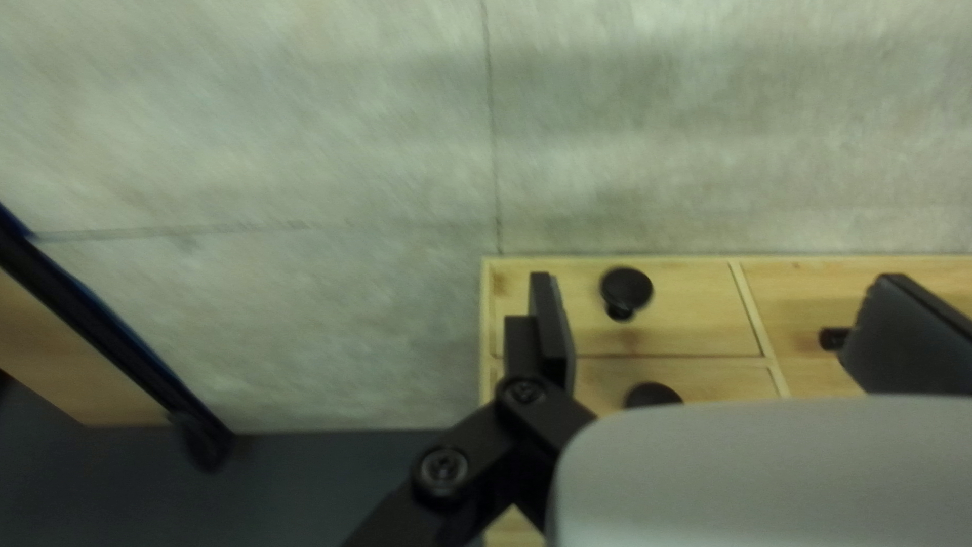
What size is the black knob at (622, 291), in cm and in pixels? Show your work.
Actual size ≈ 3.1 cm
Opposite edges: (606, 307), (642, 272)
Size in the image = √((642 − 606)² + (307 − 272)²) = 50 px
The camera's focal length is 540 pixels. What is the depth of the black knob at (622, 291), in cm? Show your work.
Distance = focal length × actual size / size in the image = 540 × 3.1 / 50 = 33.5 cm
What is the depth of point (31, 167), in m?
0.309
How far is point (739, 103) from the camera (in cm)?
27.2
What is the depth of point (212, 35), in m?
0.247
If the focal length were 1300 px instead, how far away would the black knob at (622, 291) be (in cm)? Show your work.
Distance = focal length × actual size / size in the image = 1300 × 3.1 / 50 = 80.6 cm
